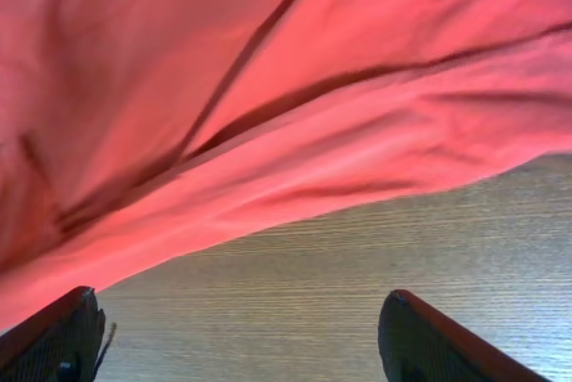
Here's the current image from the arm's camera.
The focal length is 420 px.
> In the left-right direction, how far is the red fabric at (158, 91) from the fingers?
left by 0.067m
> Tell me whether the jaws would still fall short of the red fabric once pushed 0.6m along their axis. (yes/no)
no
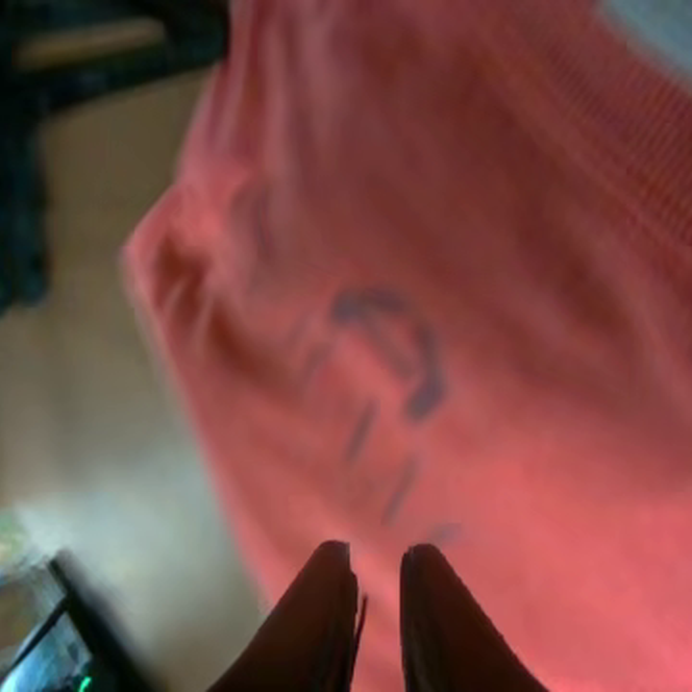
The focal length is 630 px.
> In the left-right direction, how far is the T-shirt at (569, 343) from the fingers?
right by 0.045m
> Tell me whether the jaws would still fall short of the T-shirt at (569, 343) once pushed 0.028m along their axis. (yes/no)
yes
